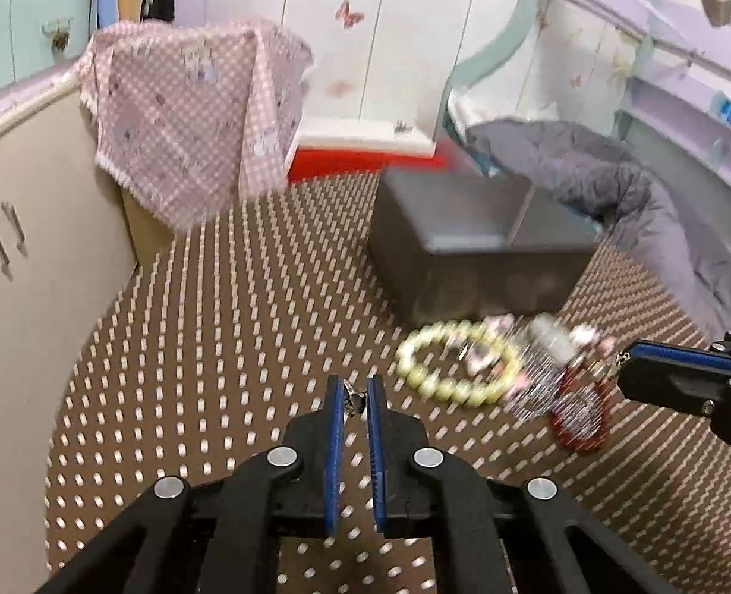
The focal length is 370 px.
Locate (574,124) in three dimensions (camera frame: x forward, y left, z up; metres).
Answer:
(1.364, -0.975, 0.793)

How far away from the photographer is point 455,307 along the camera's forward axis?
219mm

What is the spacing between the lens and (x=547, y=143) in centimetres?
126.8

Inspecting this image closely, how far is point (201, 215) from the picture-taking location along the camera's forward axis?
3.063 feet

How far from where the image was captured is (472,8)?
1.211 metres

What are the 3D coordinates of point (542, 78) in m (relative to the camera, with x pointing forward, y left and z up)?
(1.464, -0.908, 1.104)

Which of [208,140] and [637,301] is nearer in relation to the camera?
[637,301]

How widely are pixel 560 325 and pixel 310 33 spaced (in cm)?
153.5

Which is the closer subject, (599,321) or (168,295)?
(168,295)

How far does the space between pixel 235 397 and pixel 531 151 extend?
1386mm

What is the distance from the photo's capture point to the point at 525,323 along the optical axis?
248mm

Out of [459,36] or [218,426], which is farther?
[459,36]

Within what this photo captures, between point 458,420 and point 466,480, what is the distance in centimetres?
12.5

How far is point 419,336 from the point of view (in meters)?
0.222

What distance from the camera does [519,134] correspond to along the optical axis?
1303 millimetres

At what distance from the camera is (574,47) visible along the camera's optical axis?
1.333 metres

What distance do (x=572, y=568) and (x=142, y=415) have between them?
190mm
